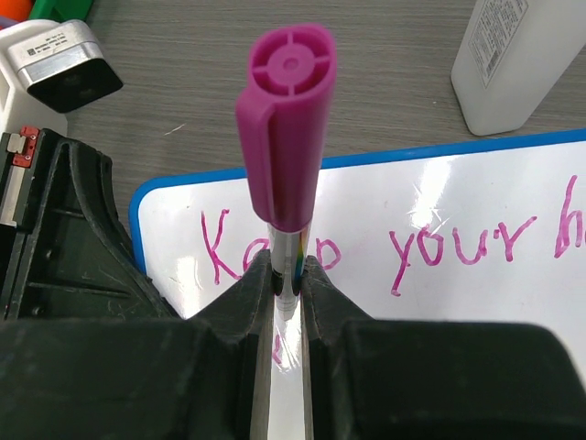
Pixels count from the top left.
Query: depth of the spot at (61, 20)
I need it in centimeters. A rough figure will do. Tell me briefly.
Result: It's roughly 40 cm from the lens.
Query: Please report the distance between the lens and the spot at (16, 182). I need it in centimeters. A rough figure will do. Tell me briefly.
Result: 17 cm.
Query: Is the spot at (327, 315) in excess of 20 cm from the lens? Yes or no?
Result: no
Query: Which lies at a shorter distance from the camera: the spot at (334, 368) or the spot at (219, 323)? Tell me briefly.
Result: The spot at (334, 368) is nearer.
Query: How far is the spot at (16, 182) away from the spot at (102, 361)? I need it in centimeters. A rough figure will do. Tell me briefly.
Result: Approximately 18 cm.
